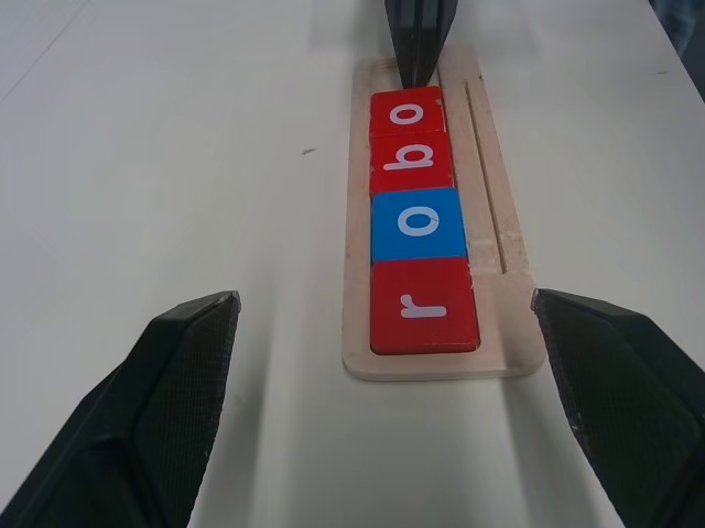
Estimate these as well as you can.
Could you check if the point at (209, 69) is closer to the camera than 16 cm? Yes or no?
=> no
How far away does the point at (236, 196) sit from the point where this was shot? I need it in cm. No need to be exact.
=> The camera is 18 cm from the point at (236, 196).
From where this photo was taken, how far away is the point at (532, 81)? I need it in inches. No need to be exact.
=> 7 in, roughly.
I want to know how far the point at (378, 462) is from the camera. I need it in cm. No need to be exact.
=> The point at (378, 462) sits about 11 cm away.
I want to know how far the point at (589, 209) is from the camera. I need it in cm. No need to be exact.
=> Estimated at 15 cm.
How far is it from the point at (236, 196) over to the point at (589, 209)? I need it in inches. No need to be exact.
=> They're about 5 in apart.
